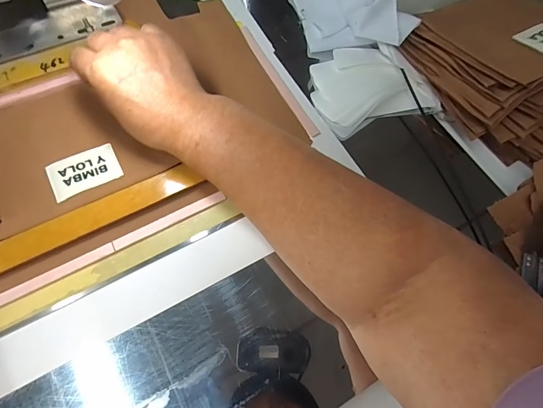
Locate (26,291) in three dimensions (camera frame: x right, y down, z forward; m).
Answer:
(-0.190, 0.068, 0.258)

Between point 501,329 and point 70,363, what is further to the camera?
point 70,363

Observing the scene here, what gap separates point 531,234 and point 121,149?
14.85 inches

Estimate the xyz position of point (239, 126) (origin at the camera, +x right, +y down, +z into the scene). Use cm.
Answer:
(-2.5, -6.0, 25.7)

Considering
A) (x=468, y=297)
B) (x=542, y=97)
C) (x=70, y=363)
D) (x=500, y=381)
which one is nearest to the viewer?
(x=500, y=381)

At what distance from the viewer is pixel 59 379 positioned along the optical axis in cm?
23.6

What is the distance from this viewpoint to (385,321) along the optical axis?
21.9cm

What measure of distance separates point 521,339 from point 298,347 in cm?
39.6

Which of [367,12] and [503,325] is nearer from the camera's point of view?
[503,325]

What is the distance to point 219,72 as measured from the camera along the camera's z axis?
355 mm

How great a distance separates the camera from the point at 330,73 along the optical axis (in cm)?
36.3

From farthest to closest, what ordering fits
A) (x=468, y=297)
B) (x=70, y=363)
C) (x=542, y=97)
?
(x=542, y=97) → (x=70, y=363) → (x=468, y=297)

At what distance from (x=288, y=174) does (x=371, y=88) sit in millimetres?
169

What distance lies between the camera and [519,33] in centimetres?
33.7

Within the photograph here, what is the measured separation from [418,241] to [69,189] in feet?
0.928

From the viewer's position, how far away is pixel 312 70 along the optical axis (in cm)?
36.9

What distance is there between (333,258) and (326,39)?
270mm

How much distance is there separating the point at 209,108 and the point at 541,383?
255 mm

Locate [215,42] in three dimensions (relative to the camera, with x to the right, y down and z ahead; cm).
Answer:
(-6.3, -17.9, 37.1)

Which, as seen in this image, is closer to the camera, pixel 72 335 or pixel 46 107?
pixel 72 335

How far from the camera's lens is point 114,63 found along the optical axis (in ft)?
0.830

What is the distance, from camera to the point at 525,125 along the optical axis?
1.058ft

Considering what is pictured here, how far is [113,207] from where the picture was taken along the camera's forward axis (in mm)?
282
